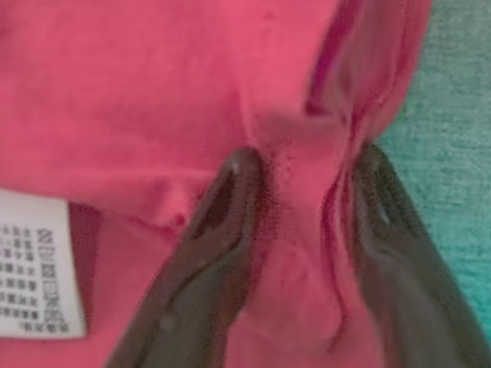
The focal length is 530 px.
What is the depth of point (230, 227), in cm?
7.7
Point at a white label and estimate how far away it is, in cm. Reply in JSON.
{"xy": [14, 259], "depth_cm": 9.4}
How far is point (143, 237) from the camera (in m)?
0.096
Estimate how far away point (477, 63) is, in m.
0.097
